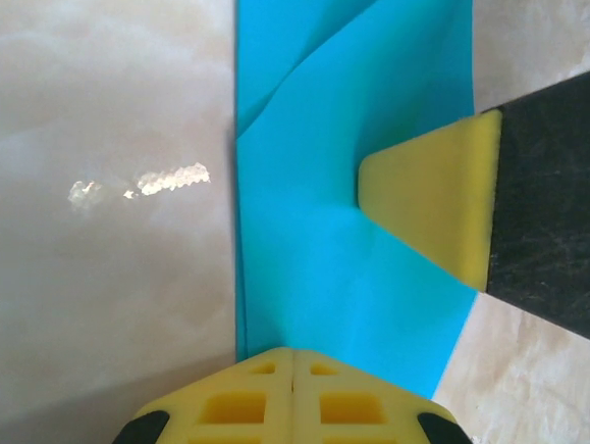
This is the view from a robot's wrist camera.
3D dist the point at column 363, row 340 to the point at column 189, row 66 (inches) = 3.1
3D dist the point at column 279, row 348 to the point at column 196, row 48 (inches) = 2.6
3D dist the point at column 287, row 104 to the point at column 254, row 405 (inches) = 2.4
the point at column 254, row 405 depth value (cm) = 7.2
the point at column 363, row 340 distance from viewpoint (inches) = 4.2
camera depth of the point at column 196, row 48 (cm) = 7.8
